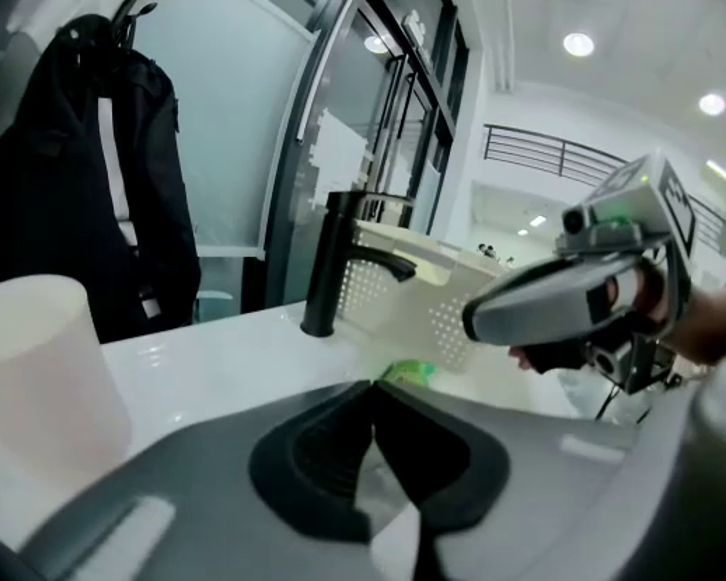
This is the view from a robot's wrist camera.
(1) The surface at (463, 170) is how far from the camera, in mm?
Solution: 2761 millimeters.
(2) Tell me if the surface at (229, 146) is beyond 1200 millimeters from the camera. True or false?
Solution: False.
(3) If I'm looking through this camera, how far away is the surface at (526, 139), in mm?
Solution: 2938 millimeters.
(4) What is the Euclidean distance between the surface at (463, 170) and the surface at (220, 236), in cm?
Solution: 331.8 centimeters.
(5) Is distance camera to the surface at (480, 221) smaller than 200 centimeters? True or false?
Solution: False.
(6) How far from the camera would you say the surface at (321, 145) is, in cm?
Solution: 105.9 centimeters.
